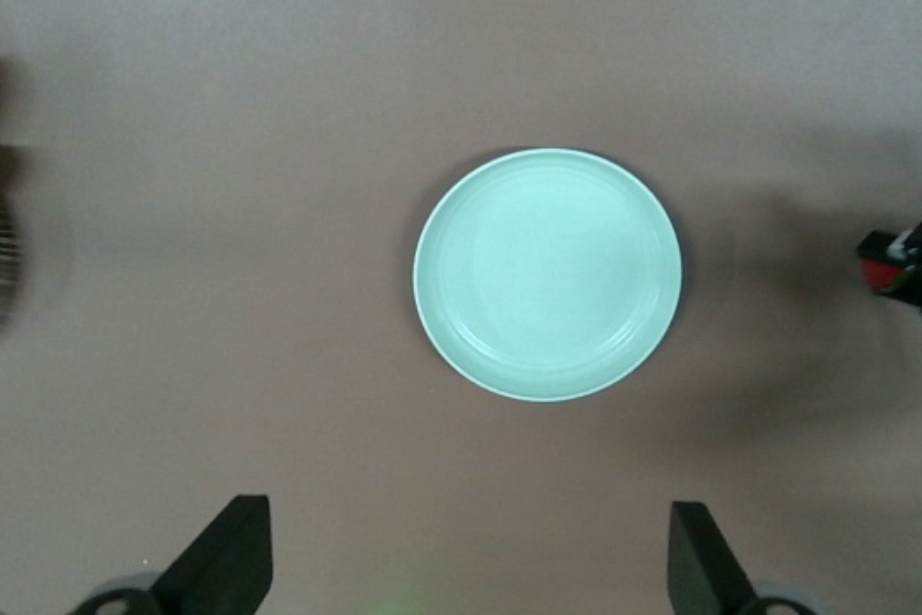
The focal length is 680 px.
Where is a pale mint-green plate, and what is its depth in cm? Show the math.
Location: (549, 266)
Edge pixels: (414, 275), (680, 275)
Size in the image = 680 - 414 = 266 px
Actual size ≈ 19.7 cm
Distance = focal length · actual size / size in the image = 680 · 19.7 / 266 = 50.4 cm
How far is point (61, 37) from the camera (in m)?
0.47
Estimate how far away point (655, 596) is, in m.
0.64
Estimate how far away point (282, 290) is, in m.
0.53
